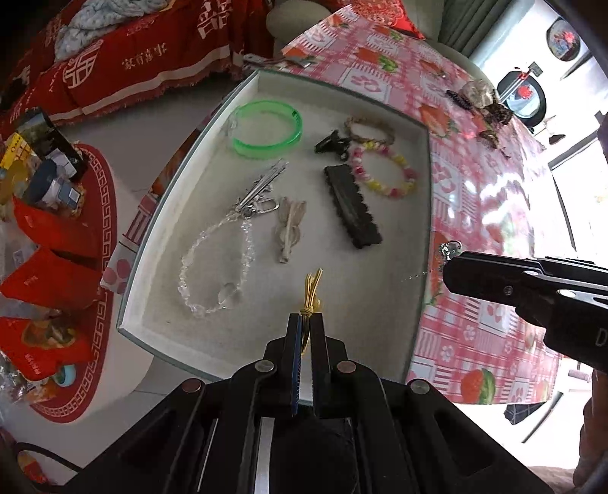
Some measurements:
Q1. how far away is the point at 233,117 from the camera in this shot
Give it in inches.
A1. 7.6 inches

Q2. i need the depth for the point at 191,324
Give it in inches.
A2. 6.2 inches

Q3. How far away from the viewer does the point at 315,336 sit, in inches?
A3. 4.0 inches

